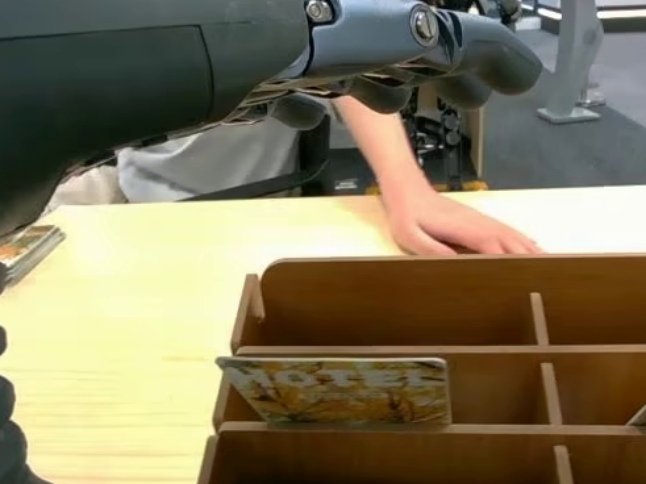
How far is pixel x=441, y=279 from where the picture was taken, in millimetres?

Roughly 187 millimetres.

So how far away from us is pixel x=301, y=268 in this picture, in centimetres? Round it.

I'd estimate 19 centimetres.

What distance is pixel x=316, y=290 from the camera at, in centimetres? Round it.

Roughly 20 centimetres.

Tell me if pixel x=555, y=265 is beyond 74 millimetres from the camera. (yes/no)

yes

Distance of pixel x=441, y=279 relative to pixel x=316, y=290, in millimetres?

Estimated: 43 millimetres.

